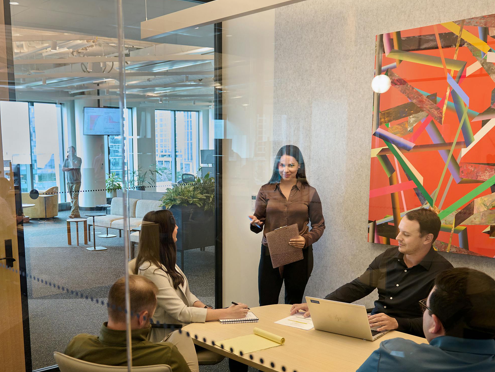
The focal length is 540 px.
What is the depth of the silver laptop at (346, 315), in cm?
253.1
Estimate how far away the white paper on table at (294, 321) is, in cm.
279.3
